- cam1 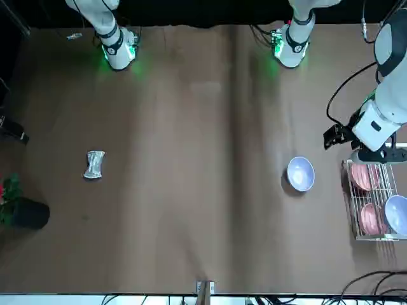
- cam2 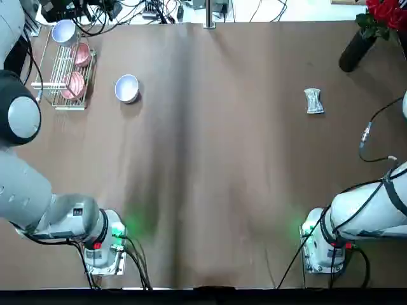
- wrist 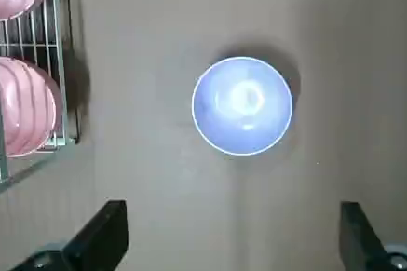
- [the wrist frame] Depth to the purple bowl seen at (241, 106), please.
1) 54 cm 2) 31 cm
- 1
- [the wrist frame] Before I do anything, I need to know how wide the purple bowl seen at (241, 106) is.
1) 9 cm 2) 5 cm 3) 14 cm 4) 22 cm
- 3
